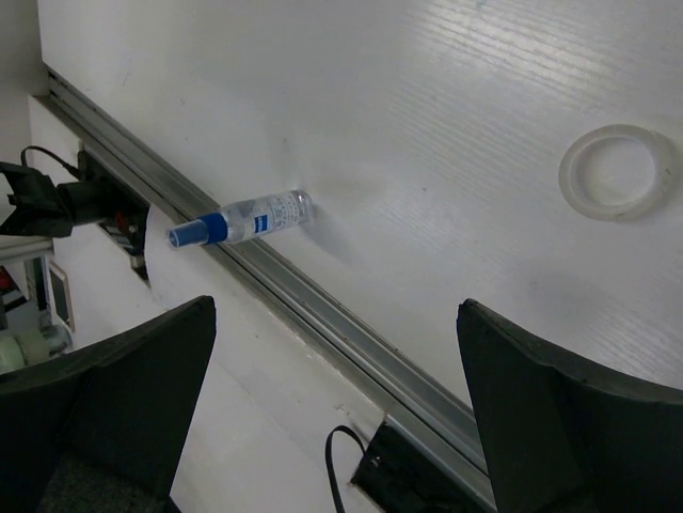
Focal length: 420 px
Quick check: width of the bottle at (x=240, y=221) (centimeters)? Approx. 3 cm
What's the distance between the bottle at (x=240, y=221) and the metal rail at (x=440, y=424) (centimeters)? Approx. 24 cm
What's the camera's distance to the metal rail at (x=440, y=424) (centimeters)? Approx. 36 cm
